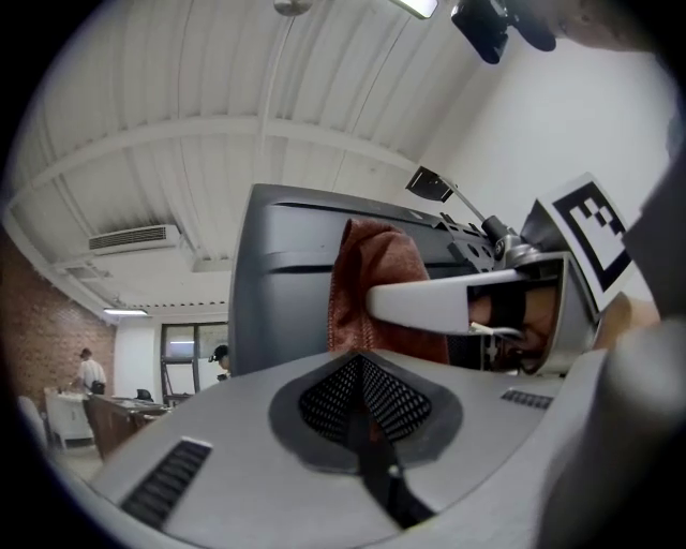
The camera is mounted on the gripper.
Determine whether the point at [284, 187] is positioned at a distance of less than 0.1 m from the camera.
no
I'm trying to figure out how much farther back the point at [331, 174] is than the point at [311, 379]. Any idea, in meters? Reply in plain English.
My estimate is 1.38 m.
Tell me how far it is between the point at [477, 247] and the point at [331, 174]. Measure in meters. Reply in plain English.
I'd say 1.57 m.
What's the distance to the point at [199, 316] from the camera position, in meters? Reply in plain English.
2.55 m, roughly.
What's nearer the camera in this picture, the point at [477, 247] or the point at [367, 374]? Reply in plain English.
The point at [367, 374] is in front.
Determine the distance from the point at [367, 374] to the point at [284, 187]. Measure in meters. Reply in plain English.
About 0.39 m.
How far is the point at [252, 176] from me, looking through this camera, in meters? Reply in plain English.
Looks like 1.22 m.
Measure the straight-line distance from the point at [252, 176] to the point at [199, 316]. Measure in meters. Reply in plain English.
3.07 m or so.
